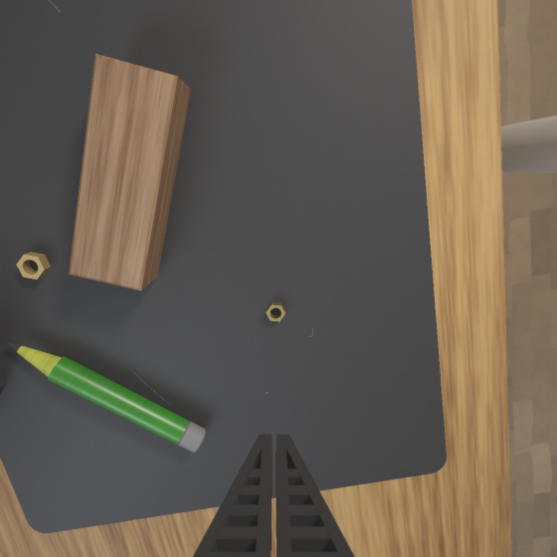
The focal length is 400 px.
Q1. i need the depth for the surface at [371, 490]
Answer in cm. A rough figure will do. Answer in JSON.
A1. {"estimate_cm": 27}

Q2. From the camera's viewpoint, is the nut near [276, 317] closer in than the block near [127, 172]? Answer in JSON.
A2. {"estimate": false}

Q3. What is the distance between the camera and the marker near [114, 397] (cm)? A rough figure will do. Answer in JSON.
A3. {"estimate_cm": 23}

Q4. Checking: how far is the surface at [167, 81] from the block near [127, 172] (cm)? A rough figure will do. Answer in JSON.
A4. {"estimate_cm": 4}

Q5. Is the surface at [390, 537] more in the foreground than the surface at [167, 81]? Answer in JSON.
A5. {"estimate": false}

